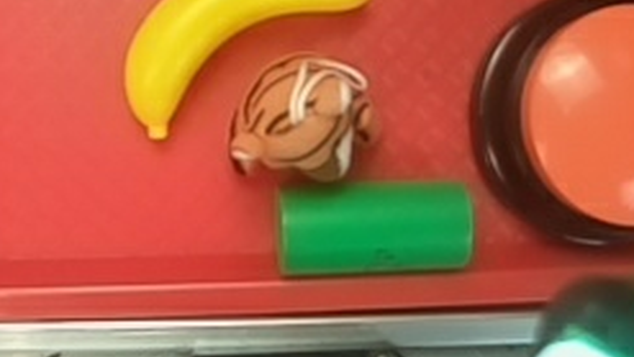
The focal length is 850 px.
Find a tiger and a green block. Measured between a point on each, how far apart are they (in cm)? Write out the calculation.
Tiger: at (304, 119), depth ≈ 24.4 cm
Green block: at (376, 224), depth ≈ 26.8 cm
Gap in the image plane ≈ 4.2 cm
Depth gap = 26.8 − 24.4 = 2.4 cm
Distance = √(gap in the image plane² + depth gap²) = √(4.2² + 2.4²) = 4.8 cm
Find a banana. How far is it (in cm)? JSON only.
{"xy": [229, 24], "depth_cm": 27.7}
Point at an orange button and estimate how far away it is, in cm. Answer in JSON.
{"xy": [625, 119], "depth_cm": 26.1}
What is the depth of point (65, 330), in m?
0.282
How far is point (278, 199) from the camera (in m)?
0.275
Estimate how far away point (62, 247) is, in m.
0.289
